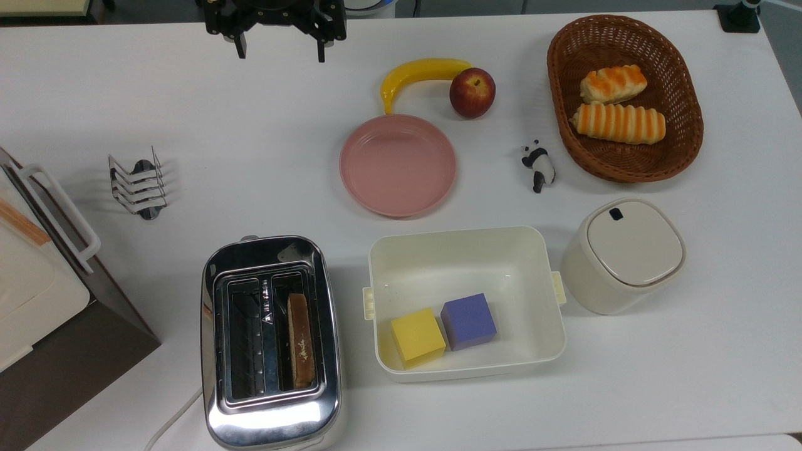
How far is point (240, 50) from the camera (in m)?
0.65
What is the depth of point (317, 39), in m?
0.63
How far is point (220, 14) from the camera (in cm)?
61.9
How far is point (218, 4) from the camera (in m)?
0.58
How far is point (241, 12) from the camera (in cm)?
60.8
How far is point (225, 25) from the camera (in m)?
0.62
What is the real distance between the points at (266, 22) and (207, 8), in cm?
6.1
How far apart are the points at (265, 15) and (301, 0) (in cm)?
4.6
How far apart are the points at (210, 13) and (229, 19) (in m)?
0.03
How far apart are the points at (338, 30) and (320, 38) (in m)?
0.03
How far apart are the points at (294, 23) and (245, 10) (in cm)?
5.1
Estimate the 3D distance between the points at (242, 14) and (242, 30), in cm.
1.8
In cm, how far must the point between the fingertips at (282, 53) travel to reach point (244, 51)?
4.4
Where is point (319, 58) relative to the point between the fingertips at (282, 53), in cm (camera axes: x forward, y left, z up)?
-0.8, -4.6, -0.8
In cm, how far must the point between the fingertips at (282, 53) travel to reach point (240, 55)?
4.8
